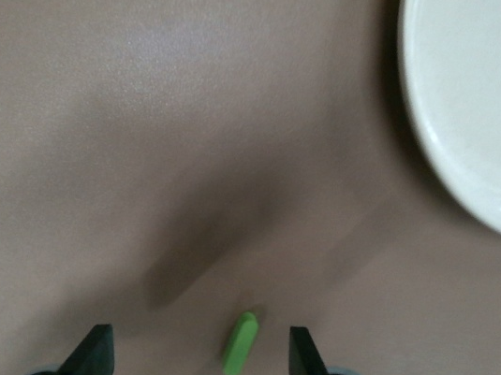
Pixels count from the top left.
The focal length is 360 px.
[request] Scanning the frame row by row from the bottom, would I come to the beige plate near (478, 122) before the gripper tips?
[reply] no
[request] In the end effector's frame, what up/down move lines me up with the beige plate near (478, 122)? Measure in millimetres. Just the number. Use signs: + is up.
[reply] +99
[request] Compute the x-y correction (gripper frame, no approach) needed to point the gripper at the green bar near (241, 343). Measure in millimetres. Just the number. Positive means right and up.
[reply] +17, -8
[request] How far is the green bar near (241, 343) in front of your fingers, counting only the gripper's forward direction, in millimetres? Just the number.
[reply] 11
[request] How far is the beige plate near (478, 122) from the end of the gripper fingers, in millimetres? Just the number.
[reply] 163
